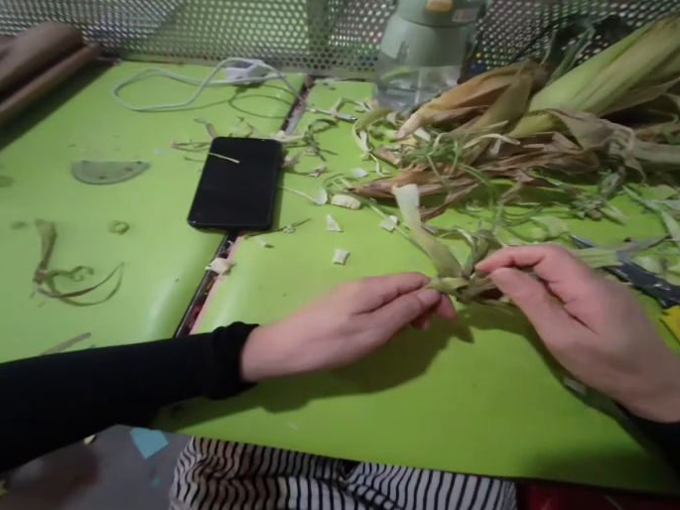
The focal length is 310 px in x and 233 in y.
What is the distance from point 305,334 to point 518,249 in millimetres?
142

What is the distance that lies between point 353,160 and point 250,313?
9.99 inches

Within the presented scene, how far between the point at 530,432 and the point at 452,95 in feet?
1.327

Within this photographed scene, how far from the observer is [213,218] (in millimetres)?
310

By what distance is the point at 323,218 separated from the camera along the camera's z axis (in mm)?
317

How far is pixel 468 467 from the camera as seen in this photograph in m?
0.217

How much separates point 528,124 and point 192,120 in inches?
15.96

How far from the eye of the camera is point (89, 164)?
1.163 ft

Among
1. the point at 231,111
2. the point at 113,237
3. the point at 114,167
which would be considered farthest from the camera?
the point at 231,111

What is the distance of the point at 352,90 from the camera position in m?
0.460

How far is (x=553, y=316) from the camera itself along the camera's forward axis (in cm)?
17.7

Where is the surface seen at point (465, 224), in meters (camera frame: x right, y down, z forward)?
(0.129, -0.042, 0.321)

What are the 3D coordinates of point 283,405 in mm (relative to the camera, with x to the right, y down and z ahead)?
(-39, 137, 220)

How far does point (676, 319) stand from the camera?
0.864 feet

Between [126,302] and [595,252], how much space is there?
0.353 metres

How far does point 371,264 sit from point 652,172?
14.49 inches

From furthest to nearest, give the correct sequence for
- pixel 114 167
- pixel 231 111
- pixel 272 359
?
pixel 231 111, pixel 114 167, pixel 272 359

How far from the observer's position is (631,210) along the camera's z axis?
34.7cm

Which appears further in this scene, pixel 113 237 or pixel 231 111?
pixel 231 111

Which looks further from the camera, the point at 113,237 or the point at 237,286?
the point at 113,237

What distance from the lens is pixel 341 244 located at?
0.300 meters

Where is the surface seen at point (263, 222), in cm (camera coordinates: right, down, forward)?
(-7.7, -4.3, 31.1)
